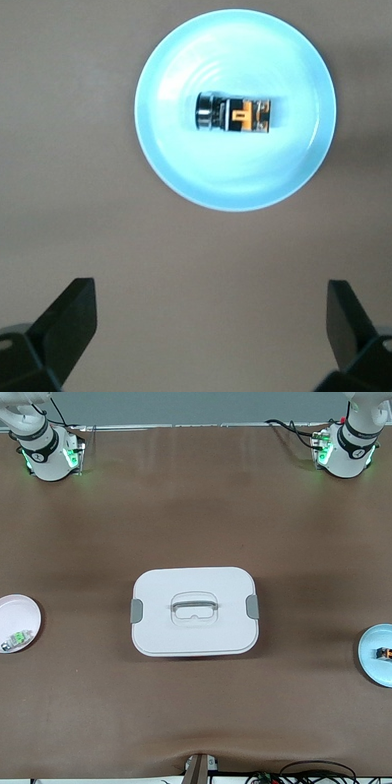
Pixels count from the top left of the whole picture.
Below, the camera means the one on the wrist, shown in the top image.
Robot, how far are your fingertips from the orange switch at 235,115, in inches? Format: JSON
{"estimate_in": 8.0}
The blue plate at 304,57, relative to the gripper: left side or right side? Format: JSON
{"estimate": "right"}
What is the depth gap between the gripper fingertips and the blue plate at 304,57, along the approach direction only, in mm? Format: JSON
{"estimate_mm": 203}
